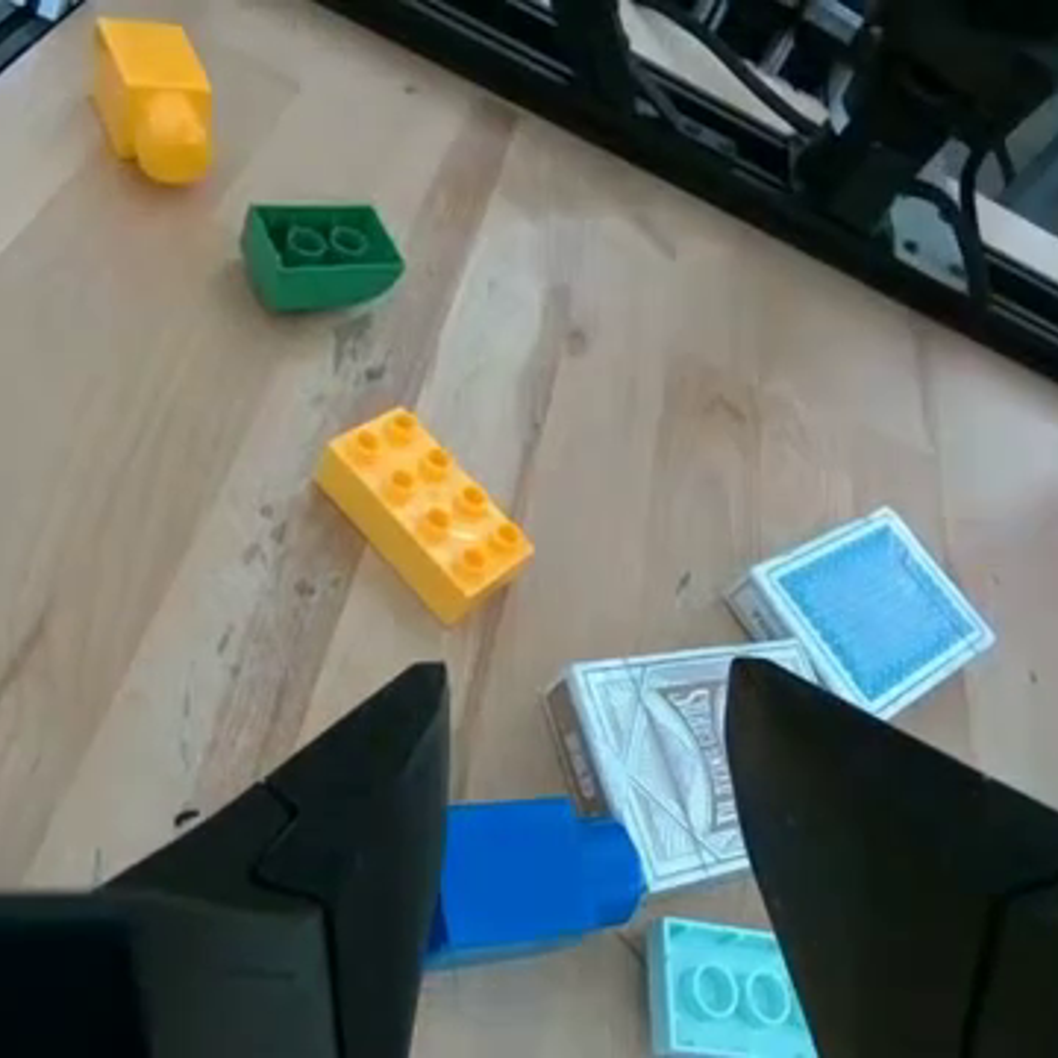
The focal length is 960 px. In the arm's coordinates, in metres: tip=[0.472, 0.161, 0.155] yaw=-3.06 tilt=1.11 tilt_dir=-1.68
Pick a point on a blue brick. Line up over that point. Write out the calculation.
Blue brick: at (533, 877)
Spot straight below the gripper: (311, 1013)
Error right in the picture ≈ 0.042 m
Error up in the picture ≈ 0.027 m
Picture right, in the arm's axes = (cos(yaw), sin(yaw)) = (cos(-3.06), sin(-3.06)) = (-0.997, -0.082)
Picture up, in the arm's axes = (-sin(yaw), cos(yaw)) = (0.082, -0.997)
Move = error right × picture right + error up × picture up = 0.042 × (-0.997, -0.082) + 0.027 × (0.082, -0.997) = (-0.040, -0.030) m
New position = tip + move = (0.472, 0.161) + (-0.040, -0.030) = (0.432, 0.131) m
Length of the move = √((-0.040)² + (-0.030)²) = 0.050 m
Lined up before the move (within 0.02 m)? 0.050 ≥ 0.02, so no
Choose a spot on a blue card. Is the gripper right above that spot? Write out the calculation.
Blue card: at (877, 612)
Spot straight below the gripper: (311, 1013)
Error right in the picture ≈ 0.179 m
Error up in the picture ≈ 0.141 m
Picture right, in the arm's axes = (cos(yaw), sin(yaw)) = (cos(-3.06), sin(-3.06)) = (-0.997, -0.082)
Picture up, in the arm's axes = (-sin(yaw), cos(yaw)) = (0.082, -0.997)
Move = error right × picture right + error up × picture up = 0.179 × (-0.997, -0.082) + 0.141 × (0.082, -0.997) = (-0.167, -0.155) m
New position = tip + move = (0.472, 0.161) + (-0.167, -0.155) = (0.305, 0.006) m
Length of the move = √((-0.167)² + (-0.155)²) = 0.228 m
Lined up (within 0.02 m)? 0.228 ≥ 0.02, so no
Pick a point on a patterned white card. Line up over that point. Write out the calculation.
Patterned white card: at (659, 747)
Spot straight below the gripper: (311, 1013)
Error right in the picture ≈ 0.086 m
Error up in the picture ≈ 0.072 m
Picture right, in the arm's axes = (cos(yaw), sin(yaw)) = (cos(-3.06), sin(-3.06)) = (-0.997, -0.082)
Picture up, in the arm's axes = (-sin(yaw), cos(yaw)) = (0.082, -0.997)
Move = error right × picture right + error up × picture up = 0.086 × (-0.997, -0.082) + 0.072 × (0.082, -0.997) = (-0.080, -0.079) m
New position = tip + move = (0.472, 0.161) + (-0.080, -0.079) = (0.392, 0.082) m
Length of the move = √((-0.080)² + (-0.079)²) = 0.112 m
Lined up before the move (within 0.02 m)? 0.112 ≥ 0.02, so no
